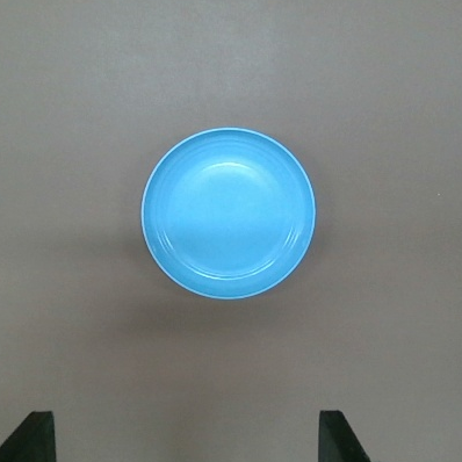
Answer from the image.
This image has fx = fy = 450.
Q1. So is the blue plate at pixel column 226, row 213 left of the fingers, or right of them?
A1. right

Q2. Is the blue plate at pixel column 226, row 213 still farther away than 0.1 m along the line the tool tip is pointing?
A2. yes

